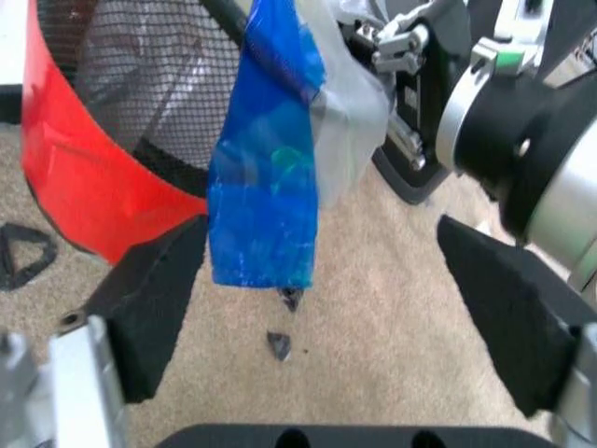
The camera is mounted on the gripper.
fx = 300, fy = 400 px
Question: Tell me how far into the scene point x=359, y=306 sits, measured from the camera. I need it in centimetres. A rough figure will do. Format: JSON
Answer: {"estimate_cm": 59}

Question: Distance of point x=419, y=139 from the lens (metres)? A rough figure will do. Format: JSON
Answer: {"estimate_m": 0.24}

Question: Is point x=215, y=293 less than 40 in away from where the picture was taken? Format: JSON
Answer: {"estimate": true}

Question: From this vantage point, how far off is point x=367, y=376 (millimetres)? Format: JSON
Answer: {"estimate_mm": 536}

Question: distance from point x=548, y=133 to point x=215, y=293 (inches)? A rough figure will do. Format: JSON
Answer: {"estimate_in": 17}

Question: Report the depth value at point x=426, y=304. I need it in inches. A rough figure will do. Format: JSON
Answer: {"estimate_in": 27}

